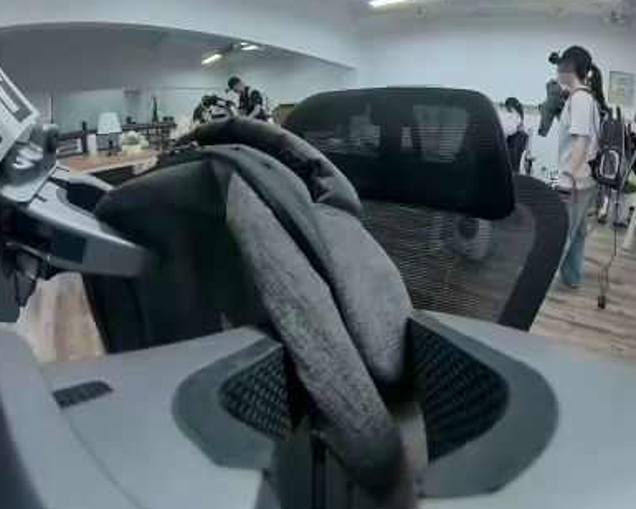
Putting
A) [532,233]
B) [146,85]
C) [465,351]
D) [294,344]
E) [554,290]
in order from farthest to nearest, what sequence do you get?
[146,85] > [554,290] > [532,233] > [294,344] > [465,351]

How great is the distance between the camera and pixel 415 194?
0.330m

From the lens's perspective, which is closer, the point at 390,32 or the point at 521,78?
the point at 521,78

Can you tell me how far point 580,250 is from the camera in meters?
1.223

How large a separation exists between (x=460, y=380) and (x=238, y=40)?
176.88 inches

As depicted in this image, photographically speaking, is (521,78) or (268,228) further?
(521,78)

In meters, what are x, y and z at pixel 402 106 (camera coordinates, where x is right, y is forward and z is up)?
(0.113, 0.291, 0.203)

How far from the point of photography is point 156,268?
15.8 cm

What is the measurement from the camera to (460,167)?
267mm

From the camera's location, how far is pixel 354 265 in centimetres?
10.2

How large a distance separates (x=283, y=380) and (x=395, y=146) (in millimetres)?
318

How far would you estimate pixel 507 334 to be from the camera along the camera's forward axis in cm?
7.8

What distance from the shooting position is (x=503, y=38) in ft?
8.191

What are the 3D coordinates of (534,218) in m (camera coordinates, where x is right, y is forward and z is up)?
(0.284, 0.255, 0.034)

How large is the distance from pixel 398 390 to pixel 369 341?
0.098ft

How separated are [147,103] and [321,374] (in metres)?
6.785

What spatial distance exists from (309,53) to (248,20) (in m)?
1.386

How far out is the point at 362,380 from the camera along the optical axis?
98 mm

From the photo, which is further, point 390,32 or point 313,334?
point 390,32

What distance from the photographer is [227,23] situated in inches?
103.36

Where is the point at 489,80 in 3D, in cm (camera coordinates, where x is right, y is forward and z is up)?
(297.3, 301.7, 298.0)

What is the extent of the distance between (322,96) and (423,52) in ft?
17.168

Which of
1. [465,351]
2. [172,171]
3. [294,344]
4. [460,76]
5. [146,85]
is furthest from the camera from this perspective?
[146,85]
